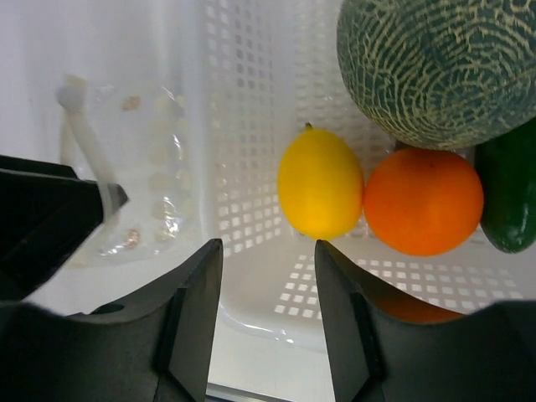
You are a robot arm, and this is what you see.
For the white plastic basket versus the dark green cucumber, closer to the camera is the dark green cucumber.
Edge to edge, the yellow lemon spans 6.5 centimeters.
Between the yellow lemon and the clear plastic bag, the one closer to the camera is the yellow lemon.
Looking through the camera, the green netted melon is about 14.1 centimeters away.
